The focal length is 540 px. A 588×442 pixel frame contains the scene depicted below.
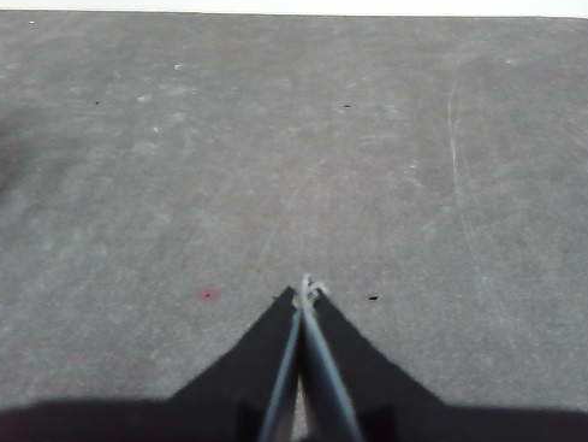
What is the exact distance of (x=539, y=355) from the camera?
0.880ft

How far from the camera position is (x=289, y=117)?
474 mm

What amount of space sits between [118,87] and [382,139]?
0.856 feet

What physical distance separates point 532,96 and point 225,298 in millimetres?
374

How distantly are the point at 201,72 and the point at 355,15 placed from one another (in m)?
0.27

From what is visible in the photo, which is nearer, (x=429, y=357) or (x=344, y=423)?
(x=344, y=423)

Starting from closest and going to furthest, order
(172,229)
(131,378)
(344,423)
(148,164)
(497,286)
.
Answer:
(344,423) < (131,378) < (497,286) < (172,229) < (148,164)

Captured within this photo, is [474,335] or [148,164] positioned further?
[148,164]

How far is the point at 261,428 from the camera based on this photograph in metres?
0.07

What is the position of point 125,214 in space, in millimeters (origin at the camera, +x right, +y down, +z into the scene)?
(-110, -4, 358)

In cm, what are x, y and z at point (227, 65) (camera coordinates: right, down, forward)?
(-7.0, -16.5, 56.9)

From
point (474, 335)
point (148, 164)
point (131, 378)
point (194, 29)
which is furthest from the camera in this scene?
point (194, 29)

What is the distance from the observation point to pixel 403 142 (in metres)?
0.44

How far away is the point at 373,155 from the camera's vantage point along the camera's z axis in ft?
1.38

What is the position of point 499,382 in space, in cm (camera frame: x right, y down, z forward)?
(9.6, 7.5, 25.6)

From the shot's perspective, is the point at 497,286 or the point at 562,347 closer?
the point at 562,347

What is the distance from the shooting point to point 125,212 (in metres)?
0.36

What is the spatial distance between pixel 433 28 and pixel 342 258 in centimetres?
46.5

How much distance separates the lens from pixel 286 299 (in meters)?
0.12

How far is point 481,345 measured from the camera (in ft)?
0.90

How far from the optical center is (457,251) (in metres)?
0.33

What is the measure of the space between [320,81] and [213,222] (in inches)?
9.69

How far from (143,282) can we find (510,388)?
19.7cm
